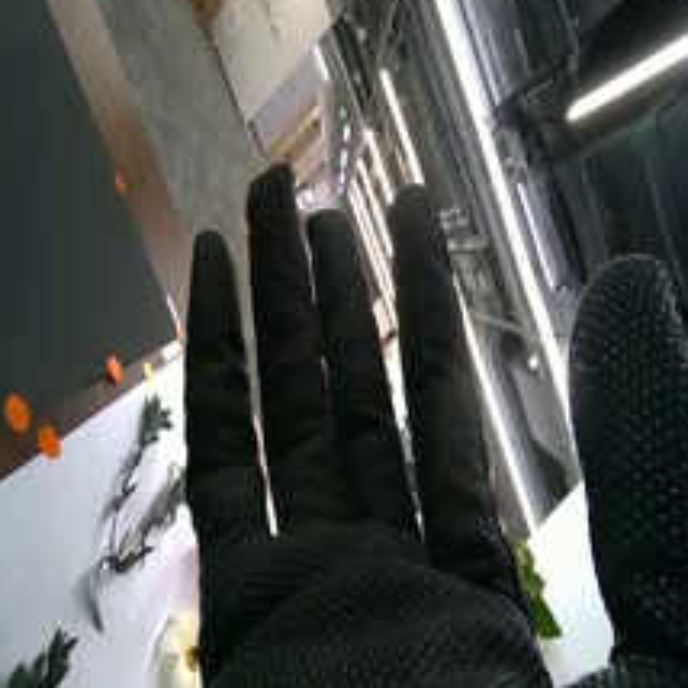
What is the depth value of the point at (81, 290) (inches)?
It's roughly 11.1 in from the lens.
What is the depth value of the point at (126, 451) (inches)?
It's roughly 10.5 in from the lens.
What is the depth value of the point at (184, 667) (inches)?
It's roughly 9.4 in from the lens.
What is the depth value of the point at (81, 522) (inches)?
It's roughly 8.4 in from the lens.
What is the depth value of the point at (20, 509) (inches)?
It's roughly 7.3 in from the lens.
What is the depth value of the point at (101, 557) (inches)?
It's roughly 8.6 in from the lens.
